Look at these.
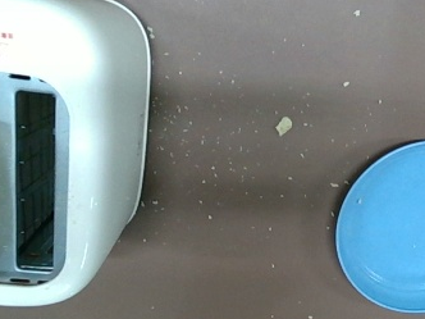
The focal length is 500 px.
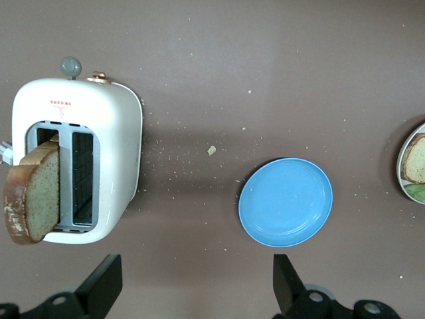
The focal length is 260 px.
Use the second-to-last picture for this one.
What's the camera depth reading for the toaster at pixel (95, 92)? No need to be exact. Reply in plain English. About 34 centimetres from the camera.
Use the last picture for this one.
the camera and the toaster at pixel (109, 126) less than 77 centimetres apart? Yes.
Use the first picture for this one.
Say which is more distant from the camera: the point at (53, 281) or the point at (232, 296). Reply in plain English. It would be the point at (232, 296).
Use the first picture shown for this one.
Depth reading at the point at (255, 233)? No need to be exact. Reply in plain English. The depth is 53 centimetres.
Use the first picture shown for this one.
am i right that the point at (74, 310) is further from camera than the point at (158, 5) Yes.
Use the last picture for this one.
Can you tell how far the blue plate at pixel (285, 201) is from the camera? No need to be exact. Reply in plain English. 54 centimetres, roughly.
